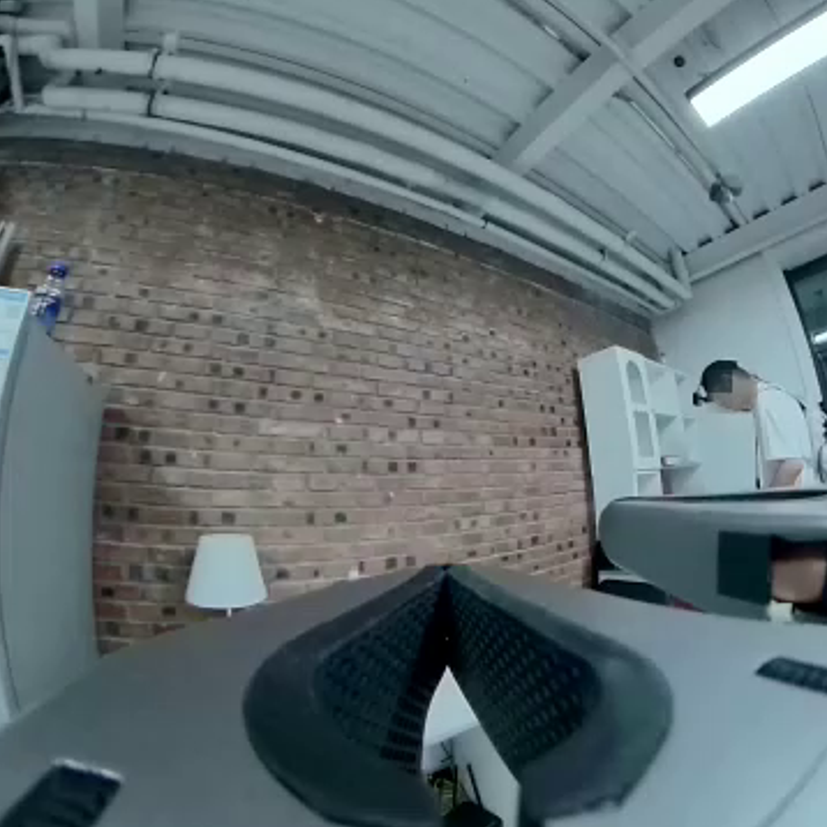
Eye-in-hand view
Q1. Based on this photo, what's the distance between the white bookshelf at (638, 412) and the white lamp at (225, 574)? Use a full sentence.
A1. The distance separating the white bookshelf at (638, 412) and the white lamp at (225, 574) is roughly 190.0 cm.

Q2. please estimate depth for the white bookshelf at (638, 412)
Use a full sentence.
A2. Relative to the camera, the white bookshelf at (638, 412) sits at a depth of 171.8 cm.

